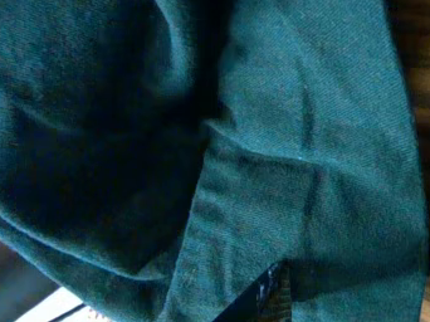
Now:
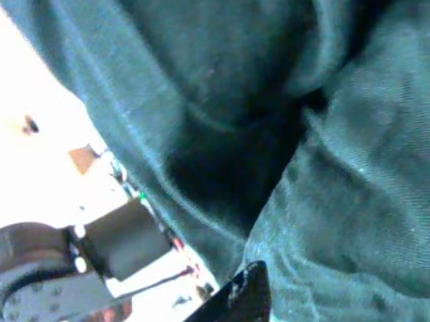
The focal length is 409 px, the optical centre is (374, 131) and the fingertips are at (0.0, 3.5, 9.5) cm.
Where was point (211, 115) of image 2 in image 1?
[50, 113]
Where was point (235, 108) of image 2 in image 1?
[80, 104]
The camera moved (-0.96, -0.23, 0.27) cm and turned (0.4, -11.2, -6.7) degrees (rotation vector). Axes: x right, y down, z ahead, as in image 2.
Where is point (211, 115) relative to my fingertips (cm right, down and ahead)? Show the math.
Match in image 1: (50, 113)
Lens distortion: too large to triangulate
Depth ~ 10.0 cm
Right of the camera = (x - centre x) * depth / focal length = (211 - 374) * 10.0 / 409 = -4.0 cm
Down from the camera = (y - centre y) * depth / focal length = (115 - 131) * 10.0 / 409 = -0.4 cm
From the fingertips = (right, down, depth) - fingertips = (-4.0, -0.4, 10.0) - (0.0, 3.5, 9.5) = (-4.0, -3.9, 0.5) cm
Between the fingers? no
